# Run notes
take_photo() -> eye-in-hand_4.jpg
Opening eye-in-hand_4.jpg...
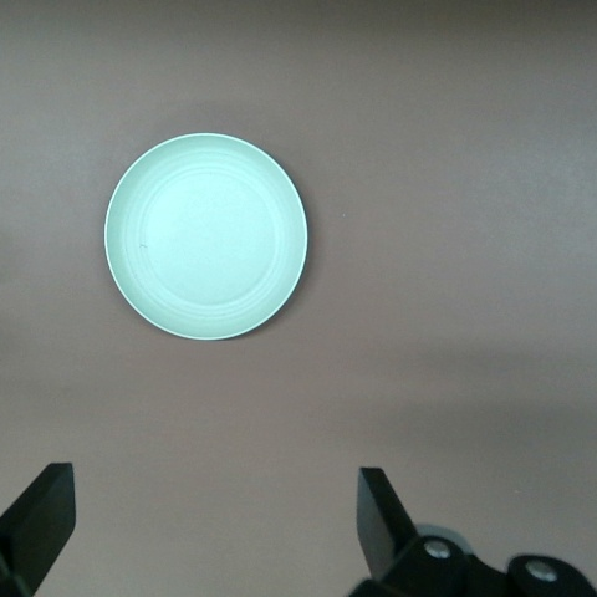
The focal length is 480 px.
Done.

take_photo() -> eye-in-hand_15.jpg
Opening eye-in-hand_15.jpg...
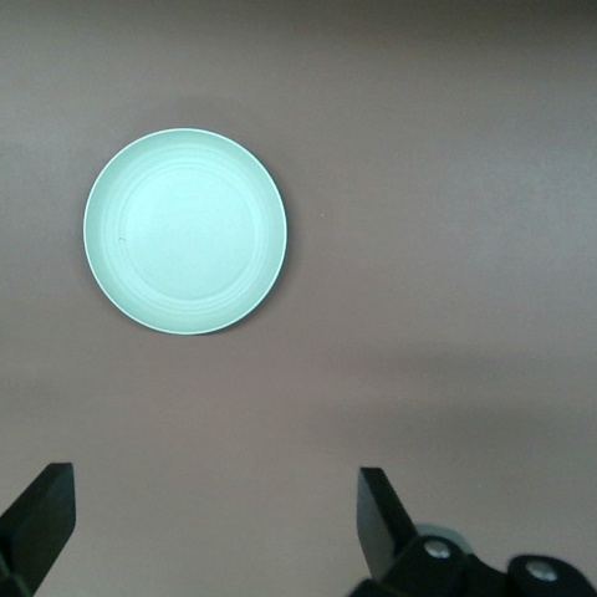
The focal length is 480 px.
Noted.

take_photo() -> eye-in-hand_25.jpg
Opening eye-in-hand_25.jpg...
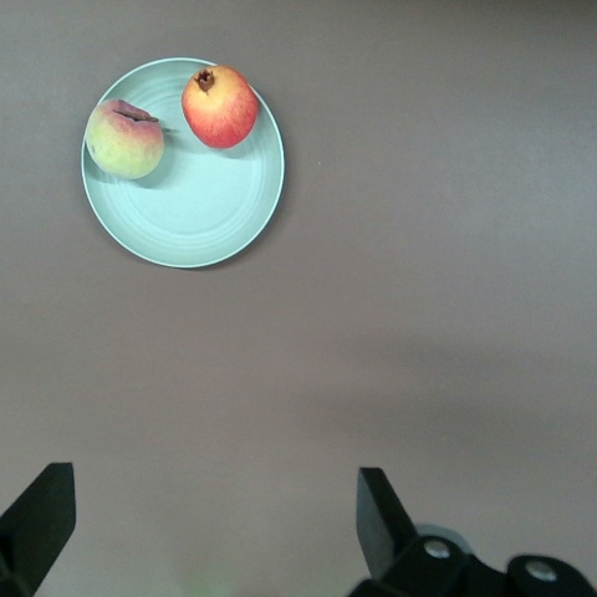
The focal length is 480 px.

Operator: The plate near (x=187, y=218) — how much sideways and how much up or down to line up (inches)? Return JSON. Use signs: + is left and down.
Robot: {"left_in": 2.4, "down_in": -4.3}
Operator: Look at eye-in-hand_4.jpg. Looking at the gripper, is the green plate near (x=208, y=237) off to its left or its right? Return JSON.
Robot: {"answer": "left"}
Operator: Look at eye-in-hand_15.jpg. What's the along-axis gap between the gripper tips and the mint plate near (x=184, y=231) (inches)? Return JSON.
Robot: {"answer_in": 15.7}
